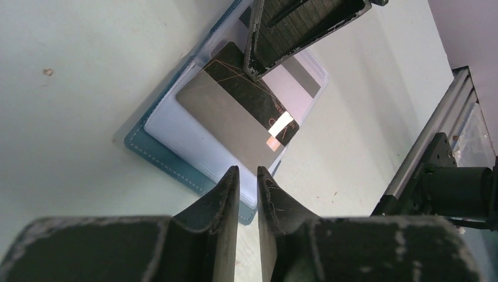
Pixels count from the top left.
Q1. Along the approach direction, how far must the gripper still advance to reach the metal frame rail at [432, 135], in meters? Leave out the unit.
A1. 0.163

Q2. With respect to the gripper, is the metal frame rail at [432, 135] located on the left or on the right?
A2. right

